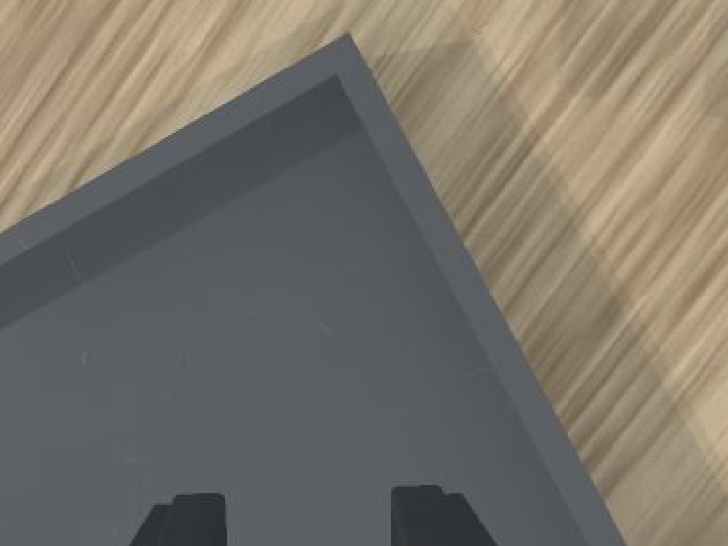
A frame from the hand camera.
**Question:** Find the real distance, not the image one, between pixel <47, 355> and the tray @ <196, 374>.
**Answer:** ~40 millimetres

**Question:** Where along the depth axis is the tray @ <196, 374>, counting from the camera?
**Answer:** ~214 millimetres

**Question:** Tell which is farther away: pixel <413, 177> or pixel <47, 355>.
**Answer:** Pixel <47, 355>

**Question:** does pixel <517, 517> sit further than 100 millimetres away from the lens
Reply YES or NO.
**Answer:** YES

